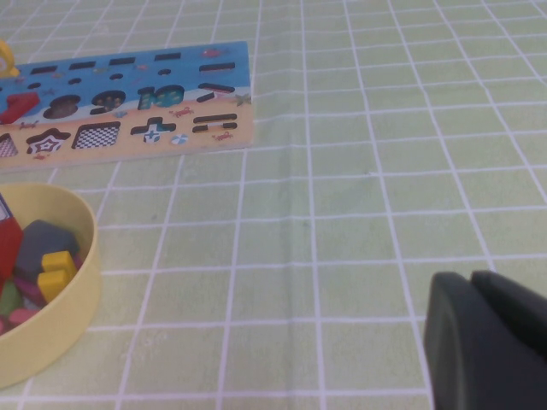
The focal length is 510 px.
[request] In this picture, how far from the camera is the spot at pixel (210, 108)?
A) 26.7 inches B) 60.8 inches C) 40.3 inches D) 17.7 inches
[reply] D)
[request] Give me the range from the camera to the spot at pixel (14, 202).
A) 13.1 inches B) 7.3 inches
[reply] A)
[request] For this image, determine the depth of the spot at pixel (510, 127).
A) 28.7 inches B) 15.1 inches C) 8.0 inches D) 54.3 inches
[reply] B)
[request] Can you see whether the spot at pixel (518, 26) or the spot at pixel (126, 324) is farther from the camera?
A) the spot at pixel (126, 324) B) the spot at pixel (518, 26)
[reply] B)
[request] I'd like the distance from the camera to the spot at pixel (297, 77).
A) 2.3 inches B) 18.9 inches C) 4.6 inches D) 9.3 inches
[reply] B)
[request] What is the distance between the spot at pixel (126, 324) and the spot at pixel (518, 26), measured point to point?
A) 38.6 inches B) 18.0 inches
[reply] B)
